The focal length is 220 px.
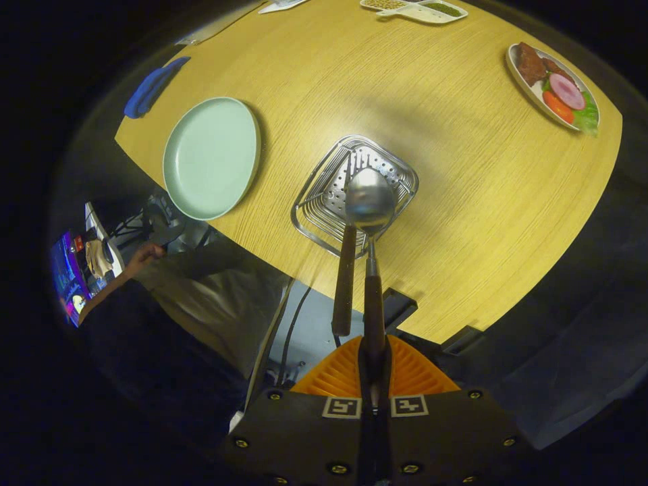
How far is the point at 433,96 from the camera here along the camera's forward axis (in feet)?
0.60

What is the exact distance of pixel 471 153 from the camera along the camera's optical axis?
202mm

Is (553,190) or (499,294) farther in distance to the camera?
(499,294)

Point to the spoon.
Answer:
(370,199)

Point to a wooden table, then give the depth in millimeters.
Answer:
(473,202), 226 millimeters

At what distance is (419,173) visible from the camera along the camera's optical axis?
0.23 m

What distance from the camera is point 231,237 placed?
0.33 m

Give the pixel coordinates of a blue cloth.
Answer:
[152, 88]

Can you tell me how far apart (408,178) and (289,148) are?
0.500 ft

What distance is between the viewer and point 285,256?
0.32m

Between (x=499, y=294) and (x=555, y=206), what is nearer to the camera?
(x=555, y=206)

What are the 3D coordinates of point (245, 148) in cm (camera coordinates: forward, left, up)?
(25.9, 11.1, 14.2)

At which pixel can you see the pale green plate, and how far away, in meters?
(211, 156), 0.278 meters

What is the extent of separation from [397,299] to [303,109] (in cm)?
32.9

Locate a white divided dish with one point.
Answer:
(416, 9)

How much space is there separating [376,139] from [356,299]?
0.872 ft

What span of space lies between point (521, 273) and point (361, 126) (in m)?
0.34

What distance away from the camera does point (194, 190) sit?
308mm

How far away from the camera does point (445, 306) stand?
30.0 centimetres

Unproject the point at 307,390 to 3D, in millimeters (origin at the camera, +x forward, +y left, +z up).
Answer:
(80, 12, -76)

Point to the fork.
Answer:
(343,283)

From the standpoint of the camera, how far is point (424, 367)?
87 millimetres
